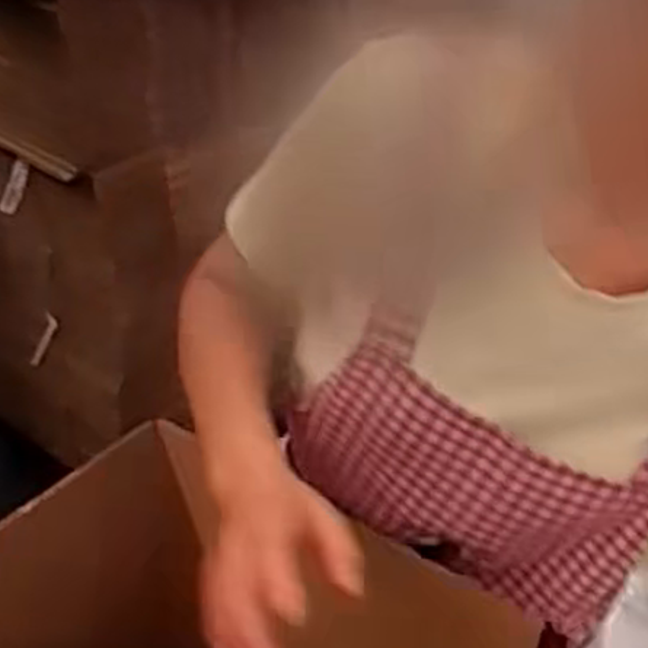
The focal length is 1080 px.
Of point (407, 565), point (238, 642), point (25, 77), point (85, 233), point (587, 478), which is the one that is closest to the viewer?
point (238, 642)

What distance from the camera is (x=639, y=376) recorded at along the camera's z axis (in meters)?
0.639

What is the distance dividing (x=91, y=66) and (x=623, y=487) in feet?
3.457

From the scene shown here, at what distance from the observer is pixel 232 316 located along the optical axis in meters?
0.767

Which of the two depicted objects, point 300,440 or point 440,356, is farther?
point 300,440

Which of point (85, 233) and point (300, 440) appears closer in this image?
point (300, 440)

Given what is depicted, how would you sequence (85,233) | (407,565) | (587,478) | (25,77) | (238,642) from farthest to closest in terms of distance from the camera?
(85,233) > (25,77) > (407,565) > (587,478) > (238,642)

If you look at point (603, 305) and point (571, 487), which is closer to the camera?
point (603, 305)

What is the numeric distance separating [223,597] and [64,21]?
111.0 cm

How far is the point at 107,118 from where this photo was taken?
1.522 m

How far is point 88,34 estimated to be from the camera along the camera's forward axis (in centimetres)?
148.0

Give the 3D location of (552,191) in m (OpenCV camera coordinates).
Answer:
(0.132, -0.076, 0.614)

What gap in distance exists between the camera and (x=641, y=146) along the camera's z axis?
572 mm

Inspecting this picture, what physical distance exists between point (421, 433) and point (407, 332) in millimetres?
71

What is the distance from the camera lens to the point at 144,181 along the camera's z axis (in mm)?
1701

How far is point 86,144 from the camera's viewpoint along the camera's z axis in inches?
61.03

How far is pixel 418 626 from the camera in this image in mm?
763

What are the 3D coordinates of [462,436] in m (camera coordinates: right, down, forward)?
(0.089, 0.072, 0.687)

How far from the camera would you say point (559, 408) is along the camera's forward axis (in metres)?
0.663

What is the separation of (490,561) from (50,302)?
4.085 ft

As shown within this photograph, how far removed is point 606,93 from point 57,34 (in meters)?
1.055

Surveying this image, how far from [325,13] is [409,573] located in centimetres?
115.6

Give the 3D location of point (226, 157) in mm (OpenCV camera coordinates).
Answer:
(-148, -255, 1672)
